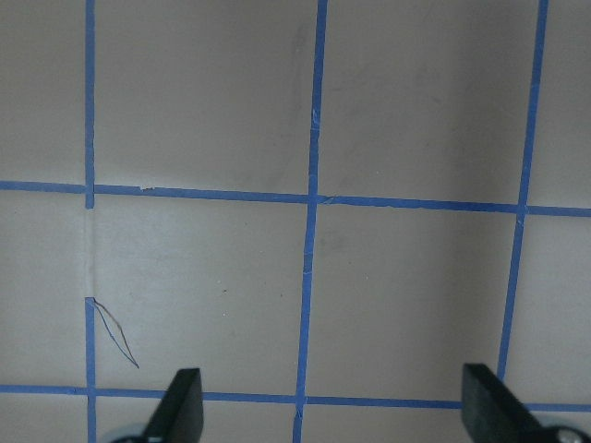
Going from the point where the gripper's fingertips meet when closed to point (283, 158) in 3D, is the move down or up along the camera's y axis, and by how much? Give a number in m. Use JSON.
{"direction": "up", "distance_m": 0.128}

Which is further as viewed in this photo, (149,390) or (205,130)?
(149,390)

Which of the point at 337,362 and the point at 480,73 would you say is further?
the point at 337,362

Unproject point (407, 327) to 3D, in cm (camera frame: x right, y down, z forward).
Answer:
(12.9, 12.4, 50.3)

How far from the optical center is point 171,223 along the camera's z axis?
0.48 metres

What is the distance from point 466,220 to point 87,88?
442mm

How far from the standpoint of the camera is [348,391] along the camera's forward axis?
51.1 cm

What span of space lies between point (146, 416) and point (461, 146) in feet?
1.58

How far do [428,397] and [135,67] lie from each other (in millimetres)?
503

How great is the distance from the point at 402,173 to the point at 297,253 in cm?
14.7

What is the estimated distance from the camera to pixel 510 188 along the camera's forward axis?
1.589 ft

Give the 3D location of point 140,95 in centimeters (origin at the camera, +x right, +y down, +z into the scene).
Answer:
(-16.8, -13.6, 46.2)

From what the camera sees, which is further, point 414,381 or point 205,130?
point 414,381

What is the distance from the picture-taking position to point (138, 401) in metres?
0.51

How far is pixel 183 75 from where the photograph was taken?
0.46 meters

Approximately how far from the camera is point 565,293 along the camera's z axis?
0.50 metres

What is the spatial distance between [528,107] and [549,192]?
0.324 feet

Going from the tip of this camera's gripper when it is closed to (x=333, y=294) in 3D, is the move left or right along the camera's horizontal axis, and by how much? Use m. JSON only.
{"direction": "right", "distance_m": 0.030}

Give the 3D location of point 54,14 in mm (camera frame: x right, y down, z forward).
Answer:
(-255, -218, 449)

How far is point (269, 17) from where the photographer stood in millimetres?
454

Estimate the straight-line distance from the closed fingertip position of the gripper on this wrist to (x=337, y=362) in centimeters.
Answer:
36.4

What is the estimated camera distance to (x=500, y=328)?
0.51 meters

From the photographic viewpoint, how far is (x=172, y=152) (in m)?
0.47

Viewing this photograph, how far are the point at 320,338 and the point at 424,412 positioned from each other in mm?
157

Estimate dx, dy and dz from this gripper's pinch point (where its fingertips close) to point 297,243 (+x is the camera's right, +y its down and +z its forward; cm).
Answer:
(-1.1, -3.3, 32.7)
